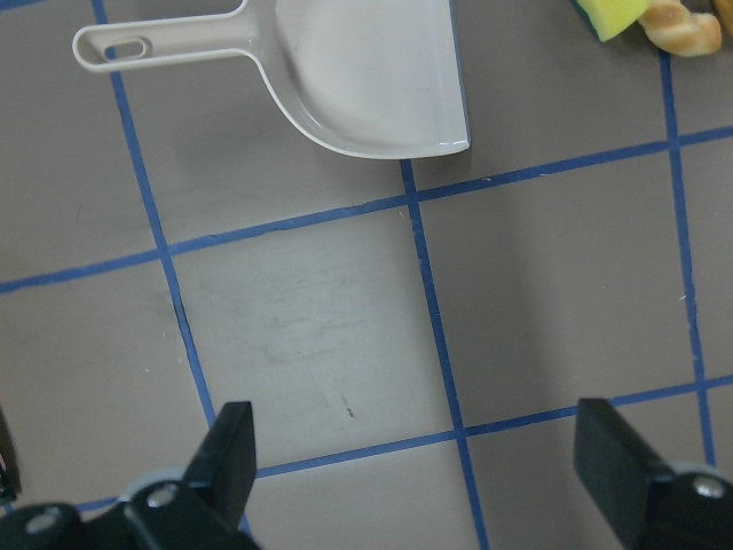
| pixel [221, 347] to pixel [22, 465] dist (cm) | 24.9 |
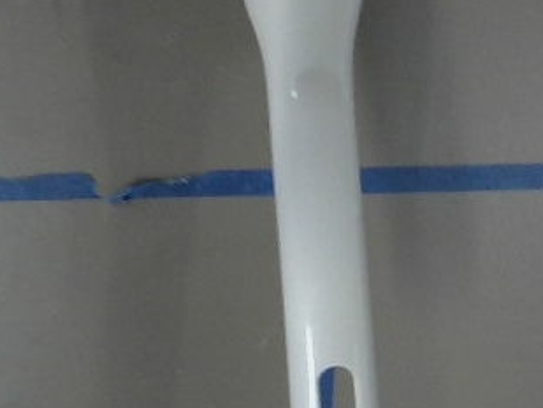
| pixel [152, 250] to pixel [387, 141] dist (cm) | 9.2 |
